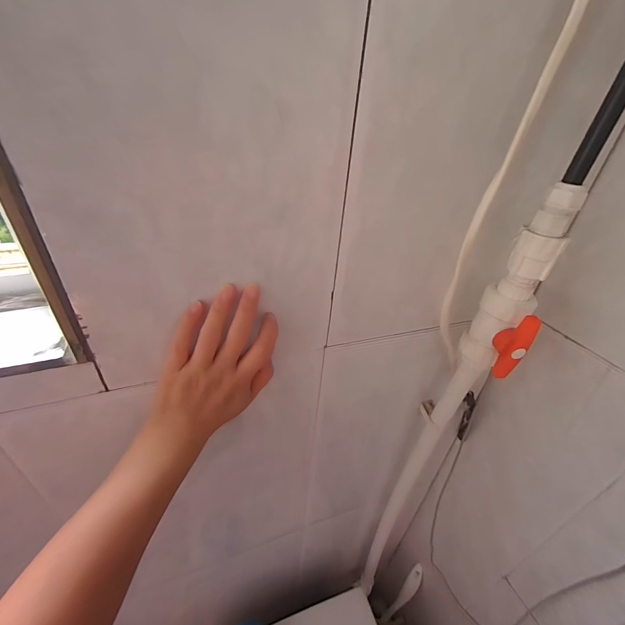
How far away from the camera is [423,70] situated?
8.90 inches

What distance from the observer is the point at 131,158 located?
0.197 meters

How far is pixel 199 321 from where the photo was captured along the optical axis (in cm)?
26.3

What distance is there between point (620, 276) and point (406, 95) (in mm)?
323

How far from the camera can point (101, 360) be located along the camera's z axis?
0.870ft

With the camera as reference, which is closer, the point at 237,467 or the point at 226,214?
the point at 226,214

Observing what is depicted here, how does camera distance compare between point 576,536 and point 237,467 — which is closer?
point 576,536

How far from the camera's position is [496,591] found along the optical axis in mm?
572

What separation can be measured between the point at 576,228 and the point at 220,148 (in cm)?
41.0

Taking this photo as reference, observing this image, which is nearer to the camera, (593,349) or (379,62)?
(379,62)

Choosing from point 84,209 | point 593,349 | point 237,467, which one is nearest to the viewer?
point 84,209

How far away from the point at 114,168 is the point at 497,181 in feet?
0.944

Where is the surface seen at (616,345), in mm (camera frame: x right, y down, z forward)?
(347, 38, 360)

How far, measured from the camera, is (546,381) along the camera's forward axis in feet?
1.429

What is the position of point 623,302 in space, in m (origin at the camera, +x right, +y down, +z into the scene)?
(0.348, -0.011, 0.352)

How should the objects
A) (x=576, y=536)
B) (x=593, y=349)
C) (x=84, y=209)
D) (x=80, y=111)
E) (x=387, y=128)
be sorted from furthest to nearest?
(x=576, y=536) > (x=593, y=349) > (x=387, y=128) > (x=84, y=209) > (x=80, y=111)

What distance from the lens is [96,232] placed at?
0.697 ft

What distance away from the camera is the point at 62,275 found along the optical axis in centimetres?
21.6

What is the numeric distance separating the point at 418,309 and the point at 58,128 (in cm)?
33.8

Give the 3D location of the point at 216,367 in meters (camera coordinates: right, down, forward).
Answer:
(-0.081, 0.046, 0.265)

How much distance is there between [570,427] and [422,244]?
336 mm

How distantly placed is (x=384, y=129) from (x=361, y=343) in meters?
0.214

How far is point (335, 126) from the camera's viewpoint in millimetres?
227
